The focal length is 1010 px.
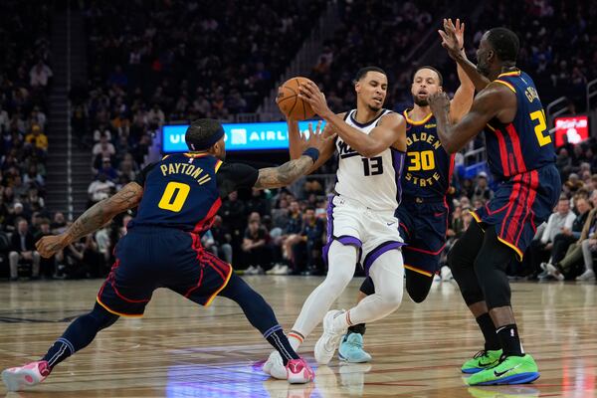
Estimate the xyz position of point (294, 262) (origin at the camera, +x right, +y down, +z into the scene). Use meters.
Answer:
(-0.09, 1.34, 21.48)

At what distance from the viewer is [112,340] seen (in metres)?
8.50

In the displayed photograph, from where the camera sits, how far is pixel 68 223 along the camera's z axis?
2247 cm

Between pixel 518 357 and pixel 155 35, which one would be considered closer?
pixel 518 357

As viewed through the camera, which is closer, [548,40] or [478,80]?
[478,80]

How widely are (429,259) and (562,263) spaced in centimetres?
1038

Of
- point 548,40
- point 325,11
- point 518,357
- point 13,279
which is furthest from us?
point 325,11

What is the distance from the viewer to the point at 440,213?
762cm

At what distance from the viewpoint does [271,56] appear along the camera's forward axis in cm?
3222

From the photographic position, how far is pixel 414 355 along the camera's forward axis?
7.27 metres

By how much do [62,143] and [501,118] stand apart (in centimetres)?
2430

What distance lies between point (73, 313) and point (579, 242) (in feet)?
29.9

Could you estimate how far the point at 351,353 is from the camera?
711 centimetres

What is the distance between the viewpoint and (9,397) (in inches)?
220

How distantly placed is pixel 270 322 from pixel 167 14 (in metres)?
28.2

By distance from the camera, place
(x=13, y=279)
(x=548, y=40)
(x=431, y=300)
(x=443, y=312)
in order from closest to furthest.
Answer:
1. (x=443, y=312)
2. (x=431, y=300)
3. (x=13, y=279)
4. (x=548, y=40)

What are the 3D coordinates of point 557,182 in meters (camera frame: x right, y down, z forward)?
(1.58, -0.10, 6.16)

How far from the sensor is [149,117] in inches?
1116

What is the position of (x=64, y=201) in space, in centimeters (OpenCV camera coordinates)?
(-637, 7, 2752)

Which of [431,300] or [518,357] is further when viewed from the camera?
[431,300]

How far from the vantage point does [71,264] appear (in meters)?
21.2

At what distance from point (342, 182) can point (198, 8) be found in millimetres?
27433

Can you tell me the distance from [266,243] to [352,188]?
15.2 metres
